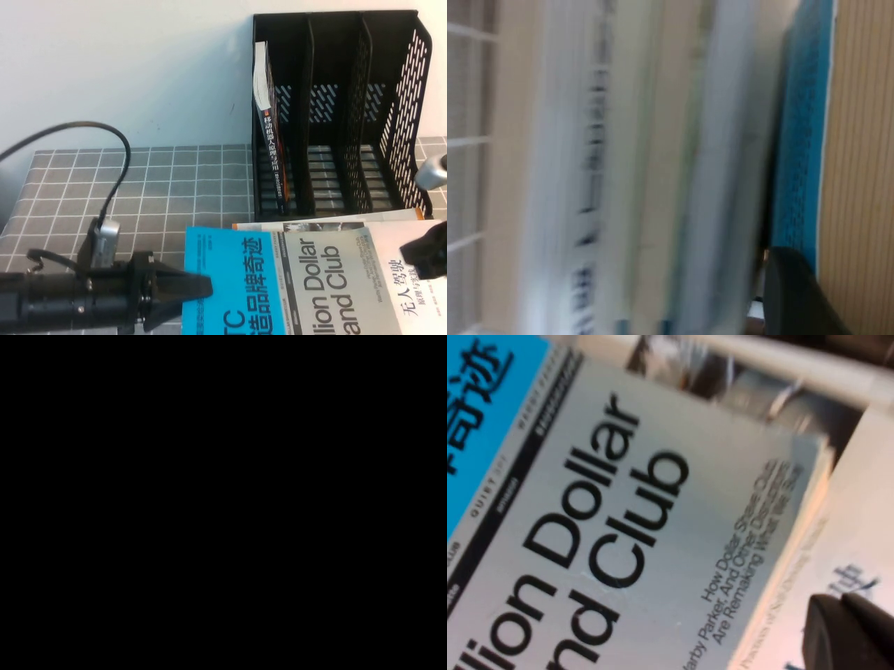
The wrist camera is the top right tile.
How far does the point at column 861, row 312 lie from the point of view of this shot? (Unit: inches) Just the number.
3.8

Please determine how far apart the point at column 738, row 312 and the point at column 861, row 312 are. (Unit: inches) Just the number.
2.4

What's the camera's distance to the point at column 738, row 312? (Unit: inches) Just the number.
6.0

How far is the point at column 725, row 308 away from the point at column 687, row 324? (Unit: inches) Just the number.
0.6

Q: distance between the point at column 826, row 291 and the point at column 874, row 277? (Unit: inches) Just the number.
0.4

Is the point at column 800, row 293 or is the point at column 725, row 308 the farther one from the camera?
point at column 725, row 308

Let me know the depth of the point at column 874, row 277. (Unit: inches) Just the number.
3.8

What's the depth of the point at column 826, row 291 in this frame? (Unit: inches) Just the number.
3.9

